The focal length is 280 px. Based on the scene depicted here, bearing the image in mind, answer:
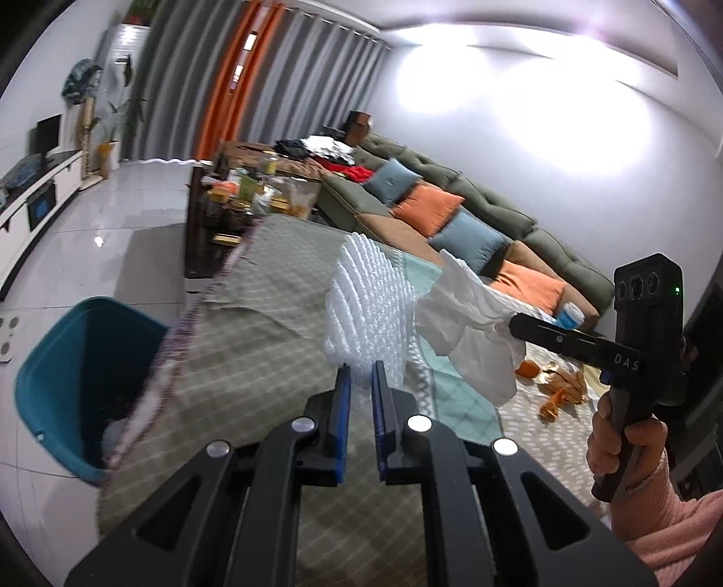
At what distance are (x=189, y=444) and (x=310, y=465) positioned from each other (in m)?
0.114

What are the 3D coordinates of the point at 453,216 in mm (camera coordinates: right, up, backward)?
(614, 573, -1757)

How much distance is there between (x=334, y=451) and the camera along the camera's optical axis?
6.9cm

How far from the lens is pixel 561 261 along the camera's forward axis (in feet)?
4.311

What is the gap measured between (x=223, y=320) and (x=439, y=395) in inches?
8.02

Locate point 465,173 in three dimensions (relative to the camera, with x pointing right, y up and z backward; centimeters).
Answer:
(85.9, 106.9, -205.1)

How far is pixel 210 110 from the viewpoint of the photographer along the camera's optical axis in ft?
7.313

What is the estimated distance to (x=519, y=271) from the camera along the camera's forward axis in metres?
1.380

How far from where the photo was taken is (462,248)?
1.575 metres

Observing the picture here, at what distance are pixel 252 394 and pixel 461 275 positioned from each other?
6.84 inches

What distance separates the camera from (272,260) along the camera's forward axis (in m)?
0.308

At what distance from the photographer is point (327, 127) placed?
296.8 cm

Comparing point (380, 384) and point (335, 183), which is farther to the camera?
point (335, 183)

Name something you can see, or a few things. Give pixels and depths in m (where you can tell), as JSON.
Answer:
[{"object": "patterned tablecloth", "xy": [271, 342], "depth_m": 0.212}, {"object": "white foam net sleeve", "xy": [370, 302]}, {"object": "teal waste bin", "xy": [77, 379]}, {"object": "tissue", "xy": [469, 324], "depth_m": 0.200}, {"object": "cluttered low table", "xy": [253, 199], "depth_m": 0.998}]

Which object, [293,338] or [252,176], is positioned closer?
[293,338]

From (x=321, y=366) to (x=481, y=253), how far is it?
1.535 metres

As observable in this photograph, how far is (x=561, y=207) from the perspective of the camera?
4.741 ft

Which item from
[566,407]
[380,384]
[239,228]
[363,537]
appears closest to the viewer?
[380,384]
